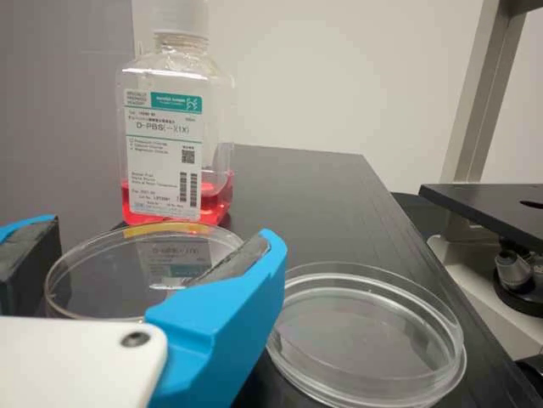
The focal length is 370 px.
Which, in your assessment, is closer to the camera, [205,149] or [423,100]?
[205,149]

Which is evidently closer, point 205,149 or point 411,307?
point 411,307

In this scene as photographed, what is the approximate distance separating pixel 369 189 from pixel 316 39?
0.66m

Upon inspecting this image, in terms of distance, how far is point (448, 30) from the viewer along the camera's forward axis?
928 mm

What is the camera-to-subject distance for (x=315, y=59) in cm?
97.9

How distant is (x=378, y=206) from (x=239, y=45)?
76.0cm

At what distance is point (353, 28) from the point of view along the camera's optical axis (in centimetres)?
94.6

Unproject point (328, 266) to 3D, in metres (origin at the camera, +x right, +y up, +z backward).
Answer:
(0.032, -0.036, -0.210)

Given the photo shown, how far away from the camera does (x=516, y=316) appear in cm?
32.9

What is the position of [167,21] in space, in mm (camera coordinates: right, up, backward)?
(-70, 122, -251)

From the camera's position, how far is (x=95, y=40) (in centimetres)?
75.4

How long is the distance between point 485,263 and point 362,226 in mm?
171

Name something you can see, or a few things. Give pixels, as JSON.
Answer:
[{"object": "lid", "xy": [128, 272]}]

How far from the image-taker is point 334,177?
19.42 inches

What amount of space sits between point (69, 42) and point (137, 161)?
655 mm

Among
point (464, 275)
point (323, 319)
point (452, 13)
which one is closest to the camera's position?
point (323, 319)

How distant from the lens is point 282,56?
3.231 feet

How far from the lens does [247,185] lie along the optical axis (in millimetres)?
425
